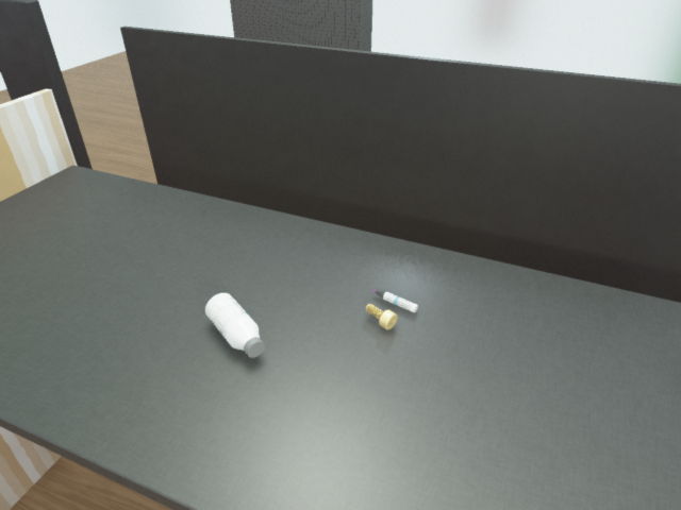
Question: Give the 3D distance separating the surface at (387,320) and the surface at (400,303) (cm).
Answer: 6.7

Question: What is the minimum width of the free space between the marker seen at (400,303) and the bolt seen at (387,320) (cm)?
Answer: 3.6

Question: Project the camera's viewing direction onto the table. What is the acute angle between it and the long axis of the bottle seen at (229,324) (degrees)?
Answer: 37

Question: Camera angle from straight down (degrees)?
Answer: 54

